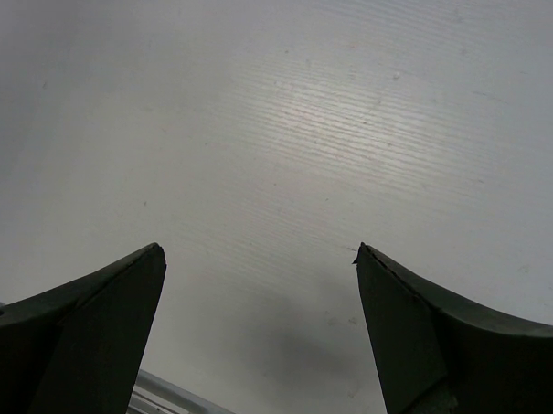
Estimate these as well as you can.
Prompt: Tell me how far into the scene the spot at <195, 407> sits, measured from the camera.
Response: ~28.6 cm

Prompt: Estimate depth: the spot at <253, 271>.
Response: ~27.7 cm

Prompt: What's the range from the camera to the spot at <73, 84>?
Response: ~30.9 cm

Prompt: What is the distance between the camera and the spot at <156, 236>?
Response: ~29.3 cm

